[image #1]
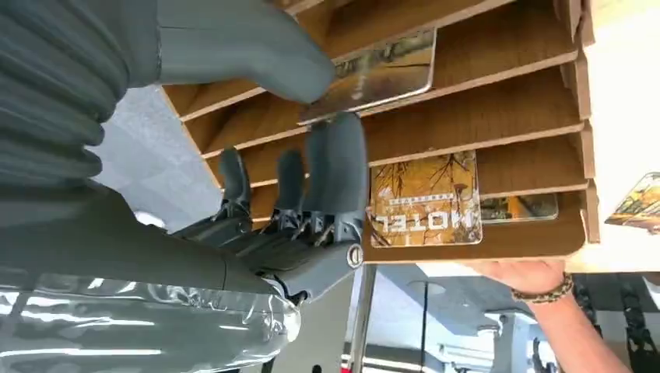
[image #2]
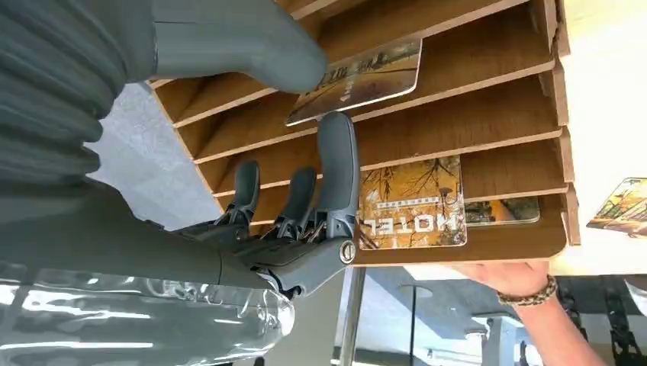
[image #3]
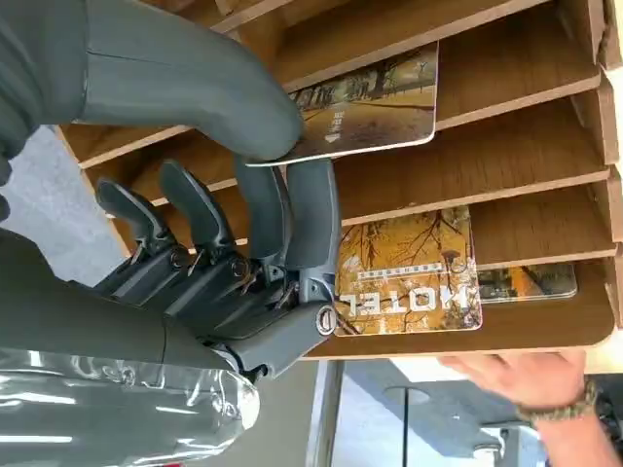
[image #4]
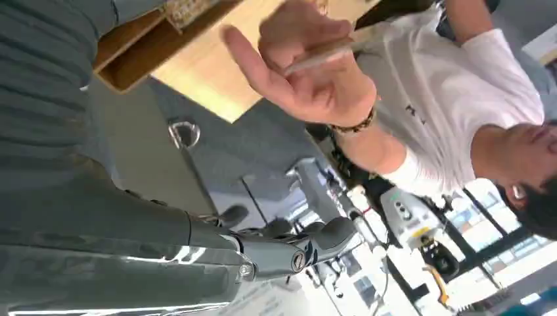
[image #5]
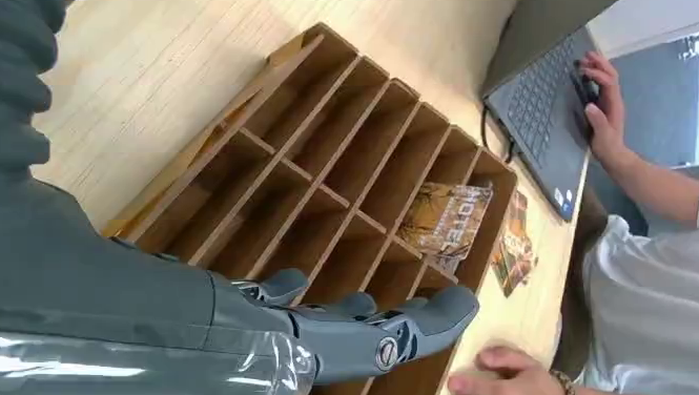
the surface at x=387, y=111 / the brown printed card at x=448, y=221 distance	10 cm
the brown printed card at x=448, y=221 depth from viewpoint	28 cm
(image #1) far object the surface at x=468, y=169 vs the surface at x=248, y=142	the surface at x=248, y=142
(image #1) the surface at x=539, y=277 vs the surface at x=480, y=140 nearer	the surface at x=480, y=140
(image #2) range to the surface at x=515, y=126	14 cm
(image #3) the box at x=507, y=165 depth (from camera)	14 cm
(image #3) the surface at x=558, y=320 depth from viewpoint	15 cm
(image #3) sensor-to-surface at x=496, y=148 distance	15 cm
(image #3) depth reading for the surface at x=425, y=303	15 cm
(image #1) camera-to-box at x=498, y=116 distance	15 cm
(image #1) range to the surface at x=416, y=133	16 cm
